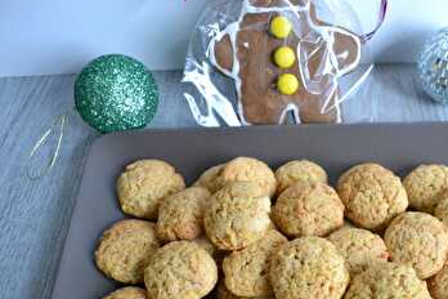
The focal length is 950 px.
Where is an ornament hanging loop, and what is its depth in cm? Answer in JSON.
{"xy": [43, 142], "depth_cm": 68.7}
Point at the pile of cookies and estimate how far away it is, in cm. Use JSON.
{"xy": [300, 270], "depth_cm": 52.9}
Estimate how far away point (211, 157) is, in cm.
62.1
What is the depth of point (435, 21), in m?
0.70
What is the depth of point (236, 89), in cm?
66.5
